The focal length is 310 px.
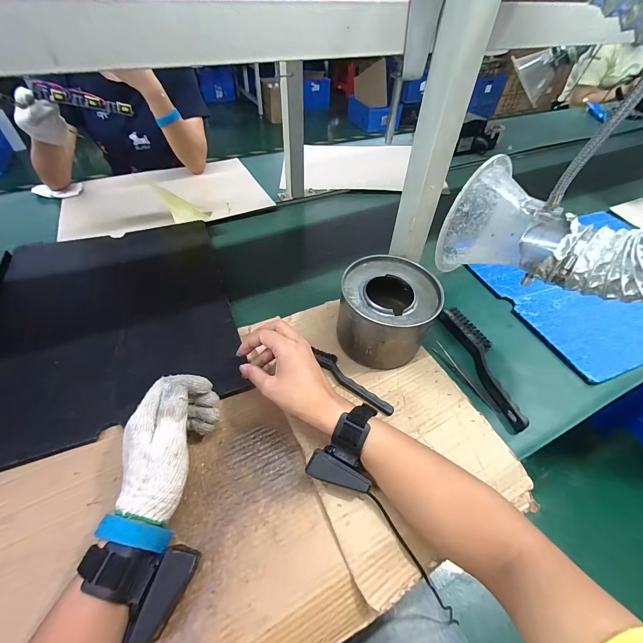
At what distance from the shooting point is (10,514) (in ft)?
1.125

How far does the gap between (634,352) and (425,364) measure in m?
0.365

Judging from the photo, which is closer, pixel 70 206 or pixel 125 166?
pixel 70 206

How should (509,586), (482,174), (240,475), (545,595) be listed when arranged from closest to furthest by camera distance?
(545,595)
(509,586)
(240,475)
(482,174)

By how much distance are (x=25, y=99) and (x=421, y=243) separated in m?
0.728

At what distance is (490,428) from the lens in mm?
416

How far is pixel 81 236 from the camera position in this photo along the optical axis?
700mm

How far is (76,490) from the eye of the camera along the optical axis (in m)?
0.357

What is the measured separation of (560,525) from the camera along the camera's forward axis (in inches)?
40.06

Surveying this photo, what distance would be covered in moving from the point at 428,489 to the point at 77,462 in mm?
411

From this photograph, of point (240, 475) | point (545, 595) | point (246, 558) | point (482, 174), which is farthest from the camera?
point (482, 174)

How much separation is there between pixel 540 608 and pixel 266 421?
0.317 meters

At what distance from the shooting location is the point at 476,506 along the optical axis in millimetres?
289

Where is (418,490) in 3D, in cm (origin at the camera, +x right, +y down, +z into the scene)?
(9.8, 17.2, 31.7)

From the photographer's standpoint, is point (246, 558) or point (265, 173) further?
point (265, 173)

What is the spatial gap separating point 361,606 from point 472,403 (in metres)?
0.279

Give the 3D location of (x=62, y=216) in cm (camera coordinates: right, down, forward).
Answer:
(-61.8, -24.9, 74.3)

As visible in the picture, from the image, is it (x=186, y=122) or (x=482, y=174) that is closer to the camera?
(x=482, y=174)

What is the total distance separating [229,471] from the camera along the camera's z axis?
1.235ft

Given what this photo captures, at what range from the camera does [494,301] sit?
23.12 inches

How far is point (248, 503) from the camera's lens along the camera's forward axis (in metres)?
0.355

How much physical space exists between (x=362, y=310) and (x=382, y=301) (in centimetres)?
11.2

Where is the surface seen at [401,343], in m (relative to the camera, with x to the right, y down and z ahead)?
(0.110, 0.030, 0.430)
